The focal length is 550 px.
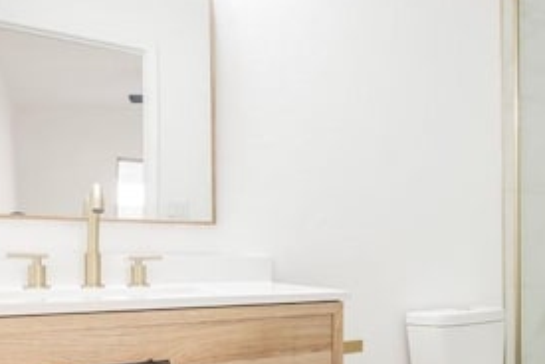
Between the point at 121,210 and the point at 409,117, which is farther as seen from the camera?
the point at 409,117

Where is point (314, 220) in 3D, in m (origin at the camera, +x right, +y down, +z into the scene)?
(0.14, 0.12, 1.71)

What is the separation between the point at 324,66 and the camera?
5.90 feet

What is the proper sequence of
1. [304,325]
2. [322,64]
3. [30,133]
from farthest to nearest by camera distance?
[322,64], [30,133], [304,325]

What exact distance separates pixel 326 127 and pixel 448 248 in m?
0.62

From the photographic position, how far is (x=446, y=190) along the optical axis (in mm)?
1932

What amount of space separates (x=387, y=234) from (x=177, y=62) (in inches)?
31.3

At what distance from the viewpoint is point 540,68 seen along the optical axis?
206 centimetres

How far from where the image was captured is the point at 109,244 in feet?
4.91

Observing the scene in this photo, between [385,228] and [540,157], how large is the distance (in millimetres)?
726

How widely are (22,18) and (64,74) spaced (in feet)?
0.45

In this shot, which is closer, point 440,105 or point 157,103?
point 157,103

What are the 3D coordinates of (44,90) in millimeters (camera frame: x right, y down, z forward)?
(-516, -202, 1544)

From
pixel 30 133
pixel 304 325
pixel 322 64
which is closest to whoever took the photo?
pixel 304 325

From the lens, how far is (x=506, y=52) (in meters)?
2.12

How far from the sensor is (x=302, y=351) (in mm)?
1131

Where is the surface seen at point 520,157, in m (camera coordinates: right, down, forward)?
(0.97, -0.11, 2.04)

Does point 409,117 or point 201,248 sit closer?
point 201,248

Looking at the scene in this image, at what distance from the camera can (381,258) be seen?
70.1 inches

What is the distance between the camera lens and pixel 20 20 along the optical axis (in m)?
1.53

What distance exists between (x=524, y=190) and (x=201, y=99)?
123cm

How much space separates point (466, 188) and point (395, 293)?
507 mm

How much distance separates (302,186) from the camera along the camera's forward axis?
171 centimetres
